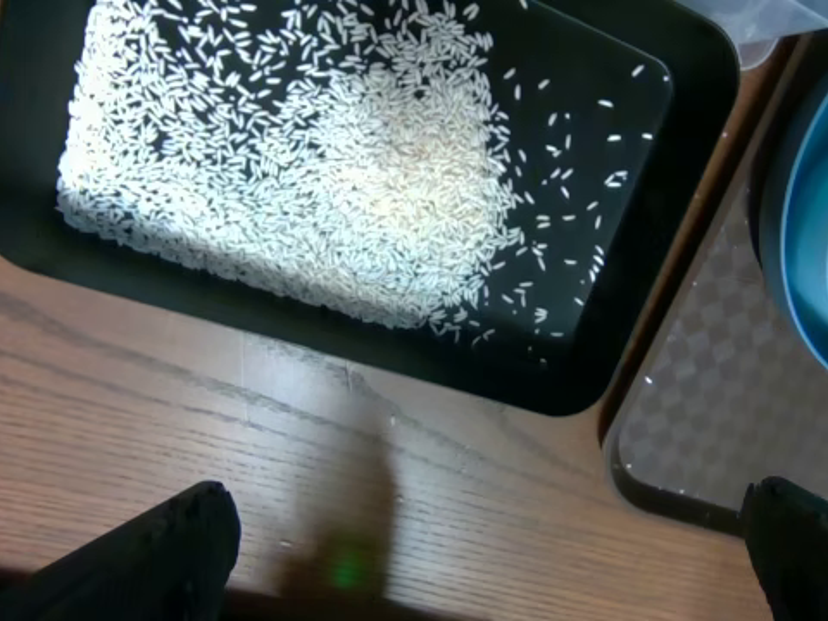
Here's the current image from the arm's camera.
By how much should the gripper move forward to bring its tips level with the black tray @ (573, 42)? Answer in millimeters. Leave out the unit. 217
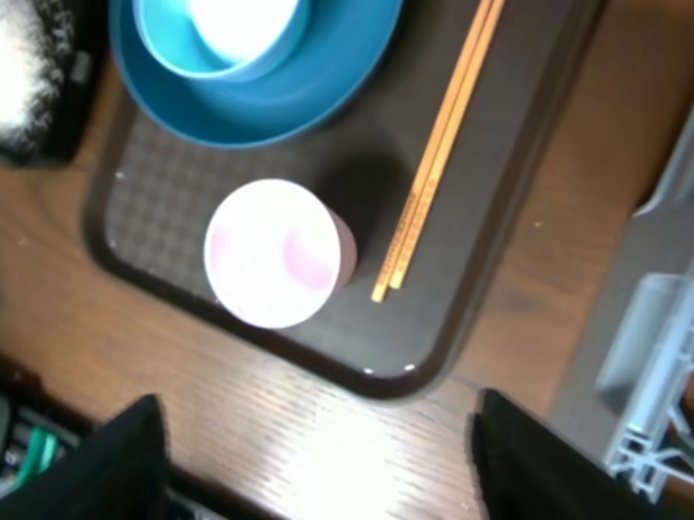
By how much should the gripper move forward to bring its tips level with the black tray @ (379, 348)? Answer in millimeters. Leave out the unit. 202
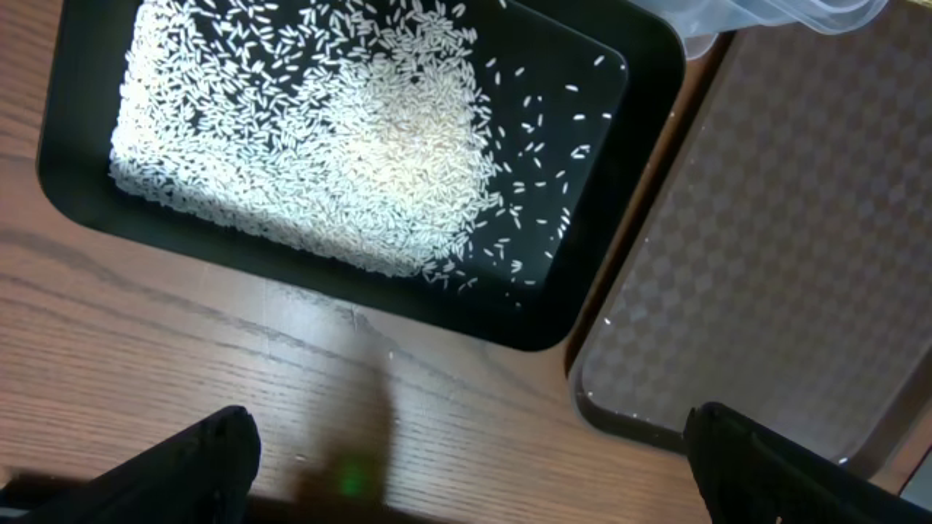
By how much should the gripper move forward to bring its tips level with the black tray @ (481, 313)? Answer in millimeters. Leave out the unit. 184
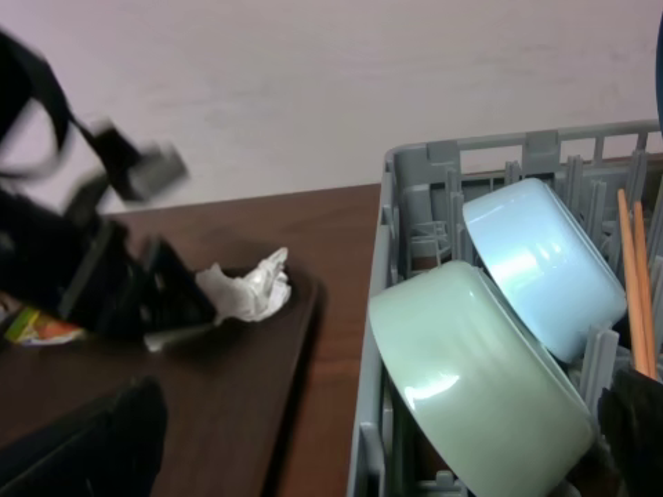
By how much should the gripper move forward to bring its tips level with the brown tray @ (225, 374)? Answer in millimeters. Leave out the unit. 194
